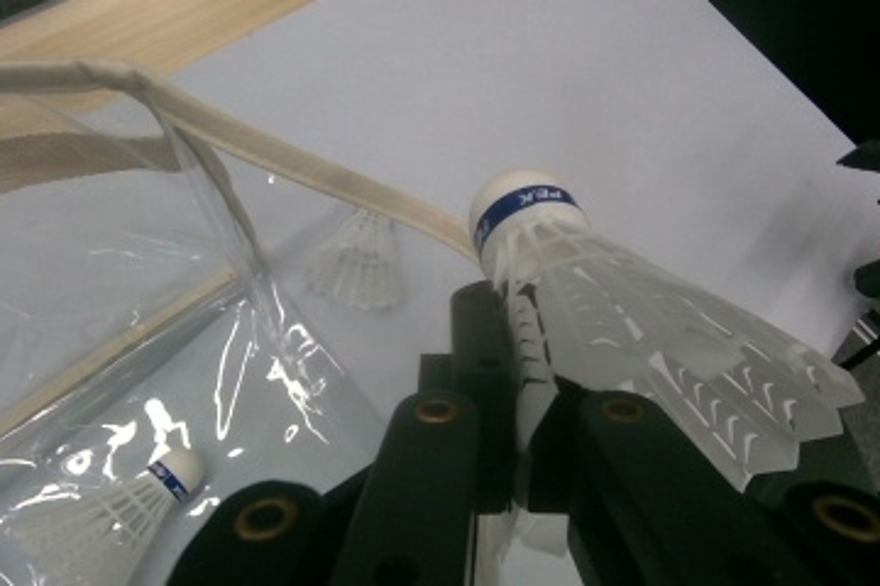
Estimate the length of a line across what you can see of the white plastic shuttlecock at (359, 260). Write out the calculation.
Physical size ≈ 6.0 cm
Edge pixels: (309, 260), (397, 260)
Size in pixels = 397 - 309 = 88 px
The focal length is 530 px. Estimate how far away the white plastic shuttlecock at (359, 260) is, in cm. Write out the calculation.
Distance from the camera = focal length · physical size / size in pixels = 530 · 6.0 / 88 = 36.1 cm
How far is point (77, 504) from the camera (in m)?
0.29
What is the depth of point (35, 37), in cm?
37.2
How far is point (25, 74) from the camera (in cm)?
14.4
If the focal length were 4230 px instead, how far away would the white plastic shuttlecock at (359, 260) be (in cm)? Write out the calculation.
Distance from the camera = focal length · physical size / size in pixels = 4230 · 6.0 / 88 = 288.4 cm
